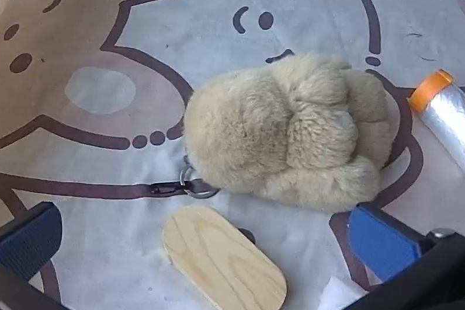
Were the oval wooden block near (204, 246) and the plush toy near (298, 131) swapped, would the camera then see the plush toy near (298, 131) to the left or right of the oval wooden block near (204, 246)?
left

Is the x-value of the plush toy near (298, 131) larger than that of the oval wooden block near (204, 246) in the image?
yes

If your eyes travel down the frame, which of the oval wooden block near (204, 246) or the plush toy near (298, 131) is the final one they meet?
the oval wooden block

